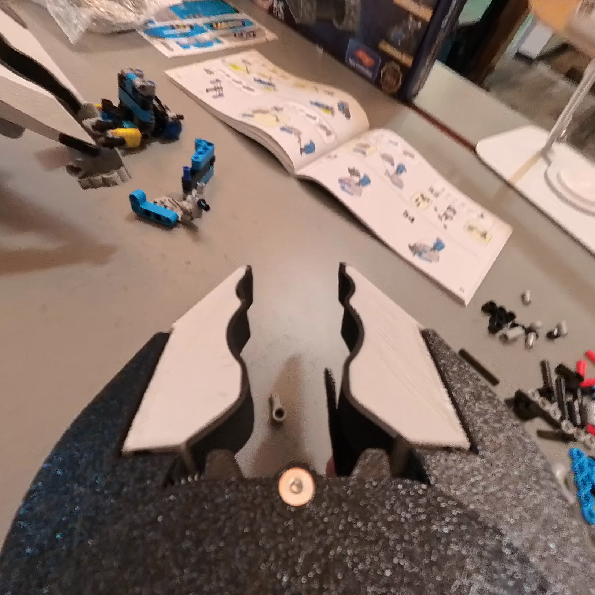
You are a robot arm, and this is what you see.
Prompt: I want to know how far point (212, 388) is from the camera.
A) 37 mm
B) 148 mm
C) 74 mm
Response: C

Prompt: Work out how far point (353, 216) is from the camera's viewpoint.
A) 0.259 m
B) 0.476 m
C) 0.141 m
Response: A

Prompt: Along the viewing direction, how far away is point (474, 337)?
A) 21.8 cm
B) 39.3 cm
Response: A

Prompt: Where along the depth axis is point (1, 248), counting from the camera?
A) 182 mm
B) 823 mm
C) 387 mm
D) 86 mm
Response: A

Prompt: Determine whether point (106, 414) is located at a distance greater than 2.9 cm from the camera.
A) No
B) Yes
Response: B

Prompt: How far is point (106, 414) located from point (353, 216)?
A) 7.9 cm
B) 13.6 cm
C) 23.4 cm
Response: C

